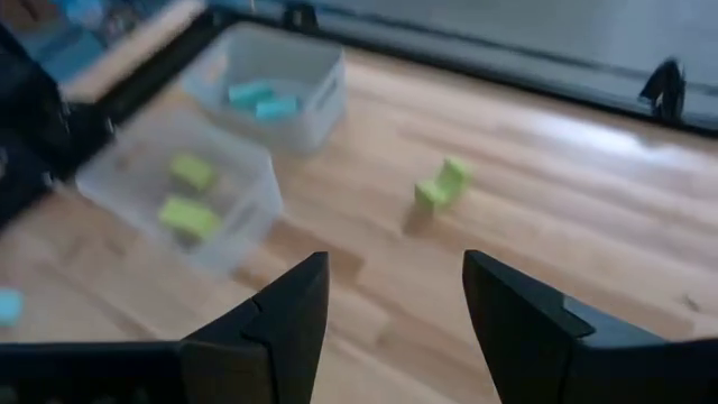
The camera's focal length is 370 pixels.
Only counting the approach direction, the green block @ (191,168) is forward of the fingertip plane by 0.370 metres.
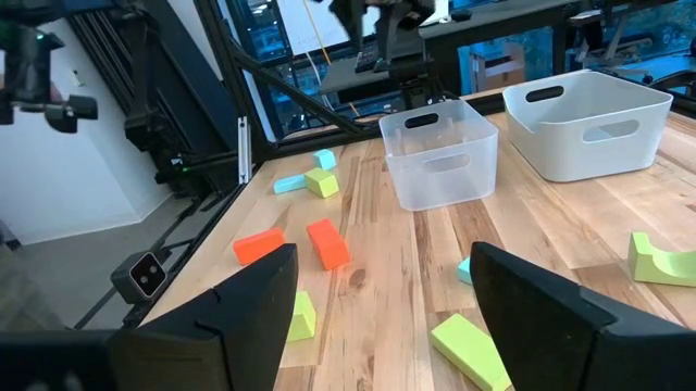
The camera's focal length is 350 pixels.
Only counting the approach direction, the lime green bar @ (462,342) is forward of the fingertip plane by 0.110 metres.
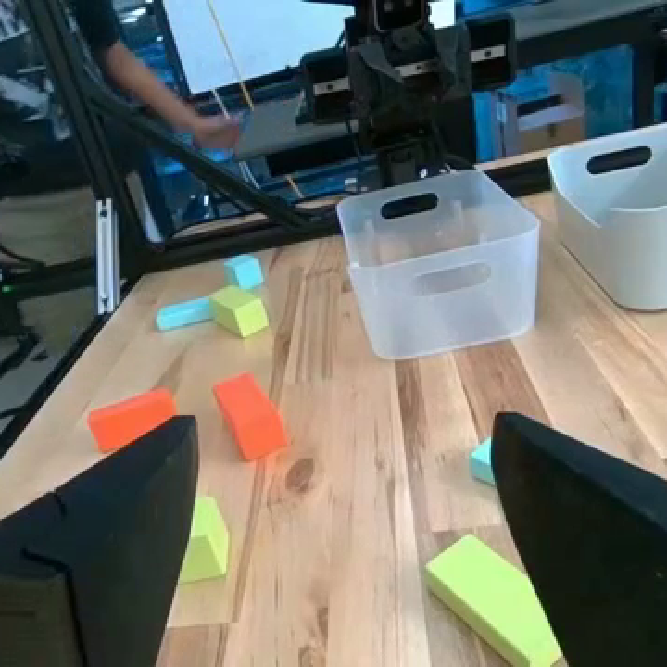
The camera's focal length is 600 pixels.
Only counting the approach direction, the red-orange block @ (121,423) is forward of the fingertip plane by 0.293 metres.
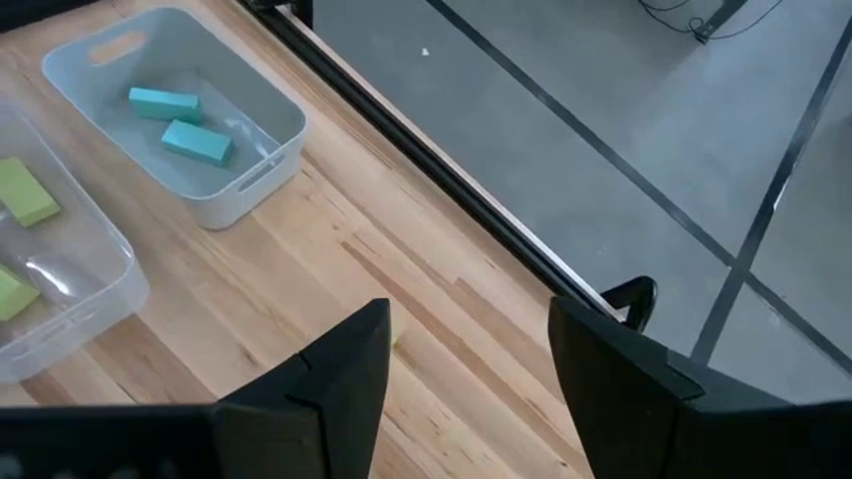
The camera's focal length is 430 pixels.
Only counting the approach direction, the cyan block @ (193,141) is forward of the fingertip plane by 0.351 metres.
